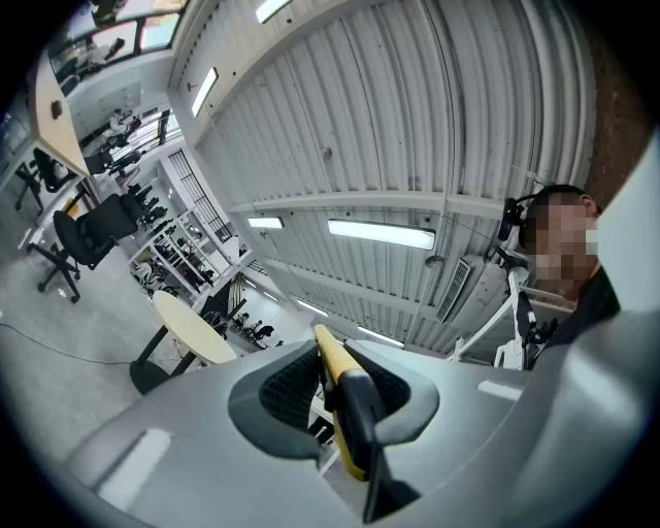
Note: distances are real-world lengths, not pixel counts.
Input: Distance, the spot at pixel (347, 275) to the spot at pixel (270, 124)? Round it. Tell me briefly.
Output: roughly 293 cm
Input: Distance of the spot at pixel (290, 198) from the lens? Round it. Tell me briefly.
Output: 236 cm, roughly.
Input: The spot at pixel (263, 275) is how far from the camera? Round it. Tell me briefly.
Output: It's roughly 687 cm from the lens.
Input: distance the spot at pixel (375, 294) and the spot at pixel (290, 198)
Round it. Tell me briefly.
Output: They're about 233 cm apart.
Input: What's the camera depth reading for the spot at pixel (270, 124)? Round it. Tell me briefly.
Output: Looks like 163 cm.
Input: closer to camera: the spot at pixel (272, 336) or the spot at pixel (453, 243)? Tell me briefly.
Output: Looks like the spot at pixel (453, 243).
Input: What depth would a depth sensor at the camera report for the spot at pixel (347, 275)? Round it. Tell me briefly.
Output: Maybe 320 cm.
